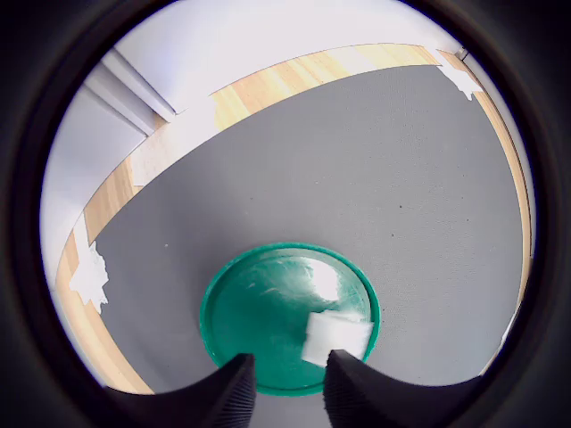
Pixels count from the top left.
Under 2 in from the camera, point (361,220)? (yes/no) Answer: No
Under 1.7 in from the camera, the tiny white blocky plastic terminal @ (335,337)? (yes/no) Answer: No
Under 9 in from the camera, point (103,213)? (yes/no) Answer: Yes
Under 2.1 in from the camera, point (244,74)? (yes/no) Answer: No
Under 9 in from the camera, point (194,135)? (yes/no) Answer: Yes
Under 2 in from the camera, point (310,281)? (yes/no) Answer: No
